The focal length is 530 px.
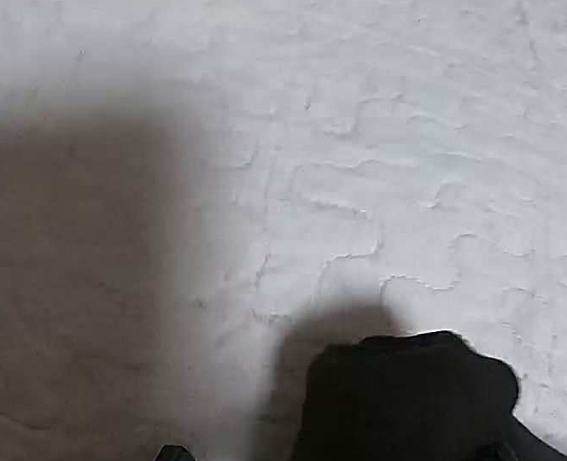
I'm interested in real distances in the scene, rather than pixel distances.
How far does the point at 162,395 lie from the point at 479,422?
0.080 meters

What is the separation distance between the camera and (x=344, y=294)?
0.511 feet

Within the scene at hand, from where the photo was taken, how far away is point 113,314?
13.7 cm

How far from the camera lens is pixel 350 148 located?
18.1 centimetres

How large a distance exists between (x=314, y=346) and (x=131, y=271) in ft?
0.182

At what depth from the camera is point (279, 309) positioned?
14.9 cm

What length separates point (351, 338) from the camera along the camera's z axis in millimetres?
150

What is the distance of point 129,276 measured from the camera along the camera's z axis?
14.3 centimetres

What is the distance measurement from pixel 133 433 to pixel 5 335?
4.4 centimetres

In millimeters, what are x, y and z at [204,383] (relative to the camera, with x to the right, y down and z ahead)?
(-21, 40, 134)

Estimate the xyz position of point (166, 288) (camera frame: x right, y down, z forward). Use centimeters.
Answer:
(-3.2, 1.5, 14.4)

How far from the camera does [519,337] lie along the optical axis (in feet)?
0.538

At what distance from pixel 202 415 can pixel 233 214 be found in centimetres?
6.0

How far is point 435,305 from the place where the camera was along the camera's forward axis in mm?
161
